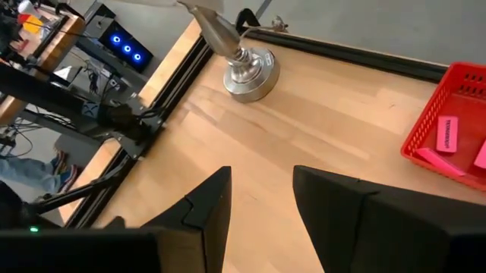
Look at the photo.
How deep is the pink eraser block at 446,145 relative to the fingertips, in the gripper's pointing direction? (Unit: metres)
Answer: About 0.213 m.
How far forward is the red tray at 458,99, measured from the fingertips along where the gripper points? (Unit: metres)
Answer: About 0.257 m.
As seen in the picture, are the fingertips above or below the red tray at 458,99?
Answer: Below.
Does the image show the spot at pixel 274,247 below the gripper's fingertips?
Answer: Yes.
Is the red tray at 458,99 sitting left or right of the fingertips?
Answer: Right.
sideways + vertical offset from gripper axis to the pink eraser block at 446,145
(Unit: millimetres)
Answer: Right 268 mm; down 74 mm.
